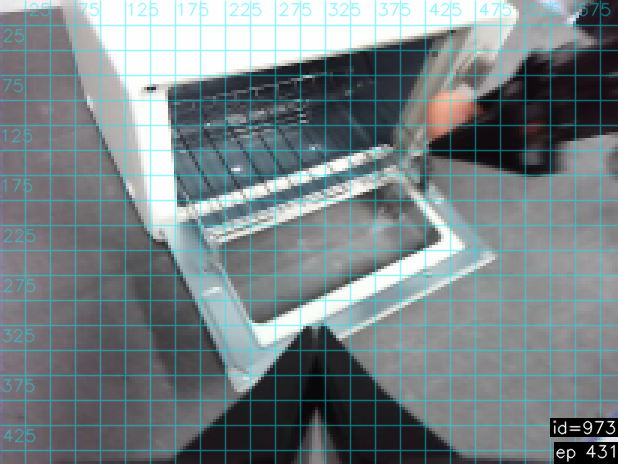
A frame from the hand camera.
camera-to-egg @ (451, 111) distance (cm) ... 37.1
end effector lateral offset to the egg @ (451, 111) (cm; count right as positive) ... +11.3
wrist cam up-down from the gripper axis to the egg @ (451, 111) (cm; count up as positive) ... +3.7
